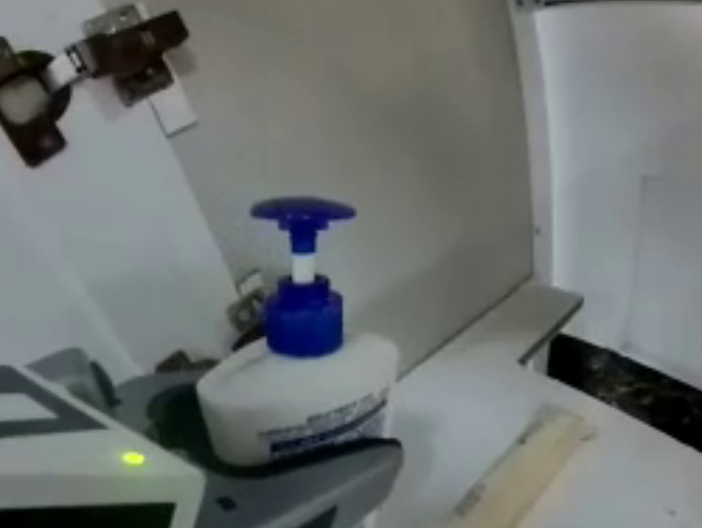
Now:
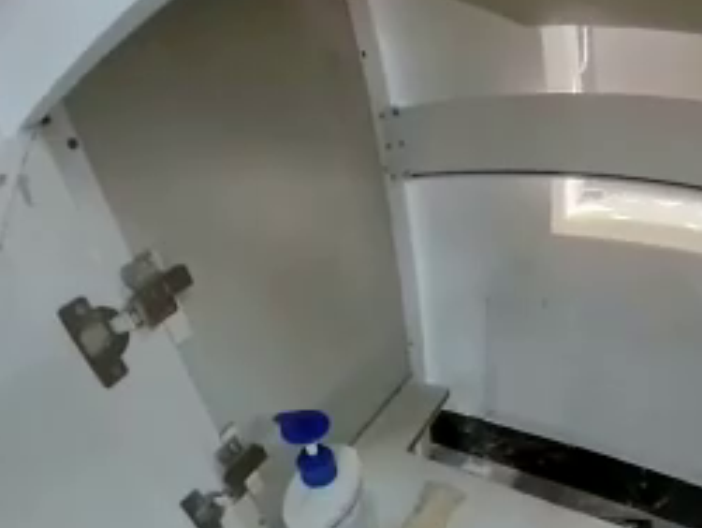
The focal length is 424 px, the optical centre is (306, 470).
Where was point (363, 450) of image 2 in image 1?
[455, 349]
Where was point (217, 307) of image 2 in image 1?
[241, 98]
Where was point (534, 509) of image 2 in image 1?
[695, 468]
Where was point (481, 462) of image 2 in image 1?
[609, 407]
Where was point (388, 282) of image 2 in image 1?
[510, 138]
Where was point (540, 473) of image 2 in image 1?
[679, 437]
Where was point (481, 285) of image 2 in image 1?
[635, 162]
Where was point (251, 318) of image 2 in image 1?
[296, 126]
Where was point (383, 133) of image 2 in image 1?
out of view
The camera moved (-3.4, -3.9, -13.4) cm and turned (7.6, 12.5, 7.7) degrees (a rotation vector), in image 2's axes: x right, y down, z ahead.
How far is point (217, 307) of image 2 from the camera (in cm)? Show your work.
Same point in image 1: (241, 98)
Lens distortion: too large to triangulate
Depth: about 34.1 cm
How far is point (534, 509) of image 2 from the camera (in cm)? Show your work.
Same point in image 1: (695, 468)
Lens distortion: too large to triangulate
Depth: about 42.3 cm
